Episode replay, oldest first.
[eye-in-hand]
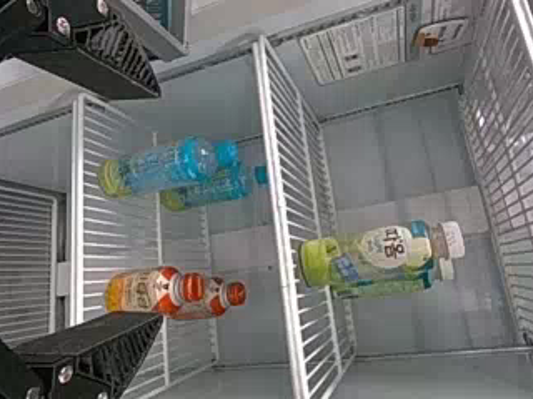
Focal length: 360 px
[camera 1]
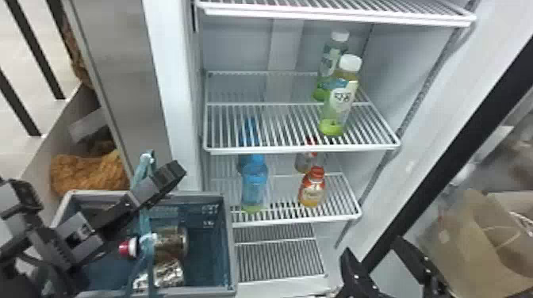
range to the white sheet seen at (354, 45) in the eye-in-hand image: 0.509 meters.
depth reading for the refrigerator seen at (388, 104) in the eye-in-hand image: 0.694 meters.
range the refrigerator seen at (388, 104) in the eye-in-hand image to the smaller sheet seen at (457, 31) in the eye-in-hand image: 0.213 meters.
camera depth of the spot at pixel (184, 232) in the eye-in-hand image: 0.738 meters.
